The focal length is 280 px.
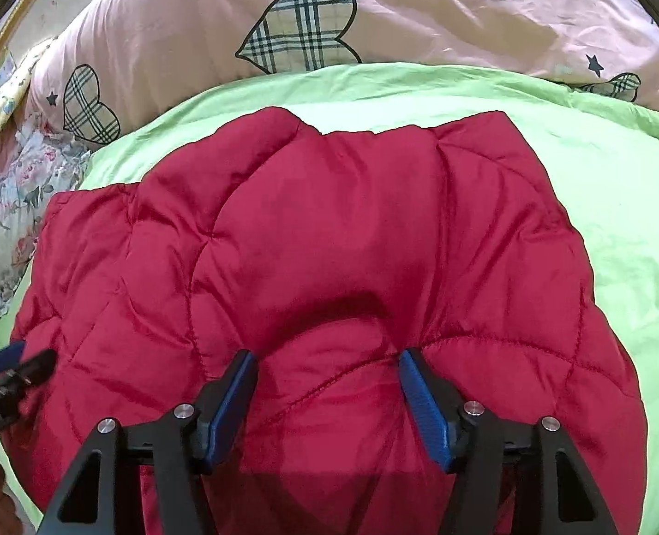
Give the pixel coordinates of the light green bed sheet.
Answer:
(620, 173)

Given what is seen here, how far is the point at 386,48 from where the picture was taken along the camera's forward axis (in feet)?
0.988

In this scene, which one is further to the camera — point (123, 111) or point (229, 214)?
point (123, 111)

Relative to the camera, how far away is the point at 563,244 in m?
0.105

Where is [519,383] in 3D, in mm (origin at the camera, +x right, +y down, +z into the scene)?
(76, 45, 88)

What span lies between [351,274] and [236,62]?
0.402 metres

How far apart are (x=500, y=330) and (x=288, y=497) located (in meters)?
0.109

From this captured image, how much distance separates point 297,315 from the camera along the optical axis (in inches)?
4.43

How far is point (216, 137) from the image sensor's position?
0.136m

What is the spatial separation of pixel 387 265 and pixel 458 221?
0.044 meters

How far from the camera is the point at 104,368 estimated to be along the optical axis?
100 millimetres

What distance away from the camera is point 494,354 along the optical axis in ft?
0.323

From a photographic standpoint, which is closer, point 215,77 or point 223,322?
point 223,322

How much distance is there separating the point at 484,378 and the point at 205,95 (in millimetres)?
477

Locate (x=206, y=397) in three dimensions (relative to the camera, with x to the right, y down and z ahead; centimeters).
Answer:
(-3.9, 4.0, 7.6)

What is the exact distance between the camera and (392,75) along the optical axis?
31.4 centimetres

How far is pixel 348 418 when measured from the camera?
0.097 metres

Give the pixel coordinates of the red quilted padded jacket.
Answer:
(320, 242)

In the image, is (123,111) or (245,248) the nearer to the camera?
(245,248)
